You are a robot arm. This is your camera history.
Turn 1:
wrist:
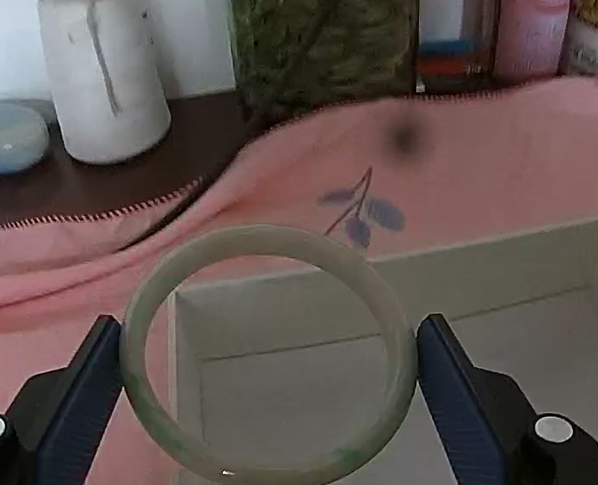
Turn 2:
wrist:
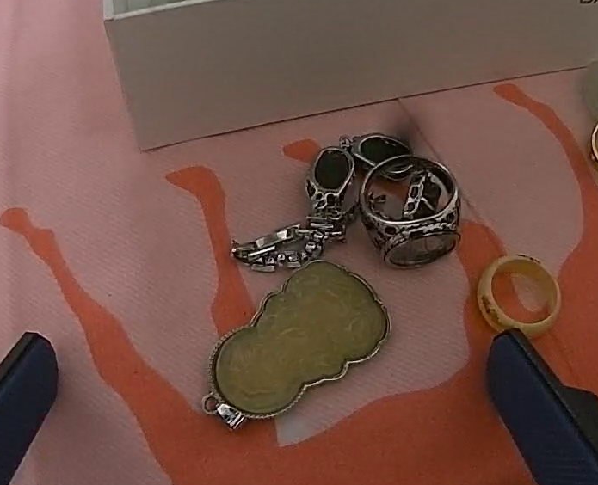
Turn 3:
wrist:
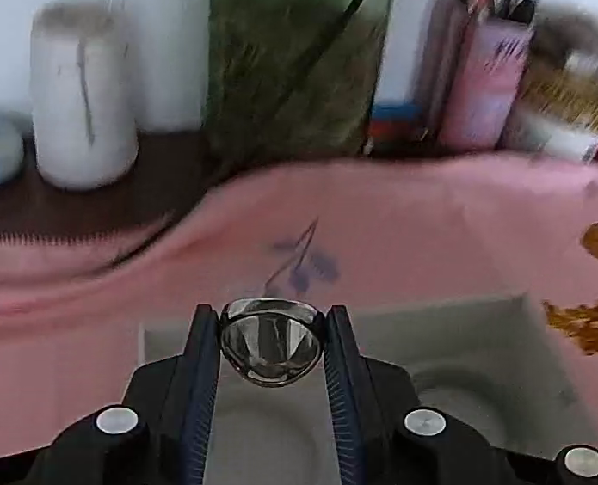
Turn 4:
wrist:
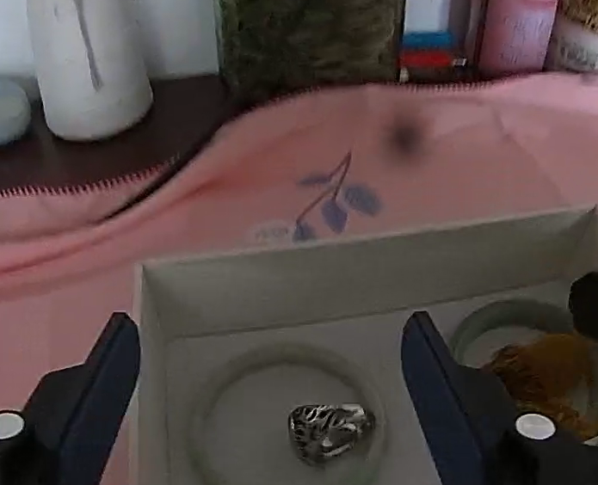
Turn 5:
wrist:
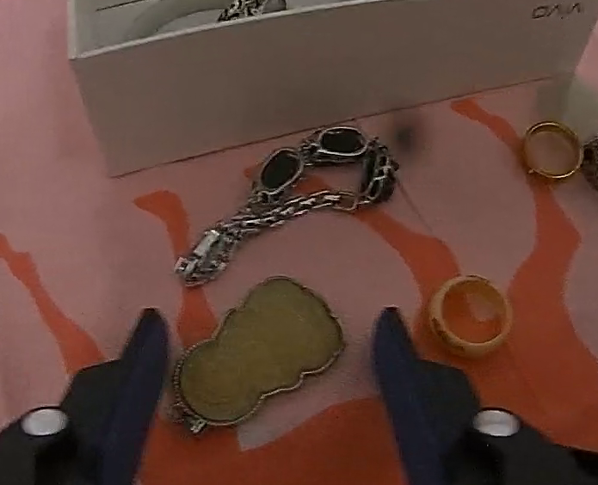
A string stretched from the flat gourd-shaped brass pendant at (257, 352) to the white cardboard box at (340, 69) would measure 83 mm.
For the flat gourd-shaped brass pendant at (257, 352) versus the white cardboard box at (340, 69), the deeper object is the white cardboard box.
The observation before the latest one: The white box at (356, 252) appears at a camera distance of 188 mm.
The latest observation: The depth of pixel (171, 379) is 124 mm.
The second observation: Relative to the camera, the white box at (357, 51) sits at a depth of 138 mm.
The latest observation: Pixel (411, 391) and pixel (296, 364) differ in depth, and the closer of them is pixel (411, 391).
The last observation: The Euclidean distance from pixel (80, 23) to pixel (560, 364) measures 164 mm.
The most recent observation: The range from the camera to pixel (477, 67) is 167 mm.
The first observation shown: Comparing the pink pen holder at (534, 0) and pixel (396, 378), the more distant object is the pink pen holder at (534, 0).
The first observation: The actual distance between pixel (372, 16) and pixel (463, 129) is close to 88 mm.
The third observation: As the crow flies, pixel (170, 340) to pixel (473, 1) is 316 mm.
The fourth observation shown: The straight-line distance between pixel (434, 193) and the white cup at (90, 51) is 210 mm.
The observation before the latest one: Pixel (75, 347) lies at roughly 201 mm from the camera.
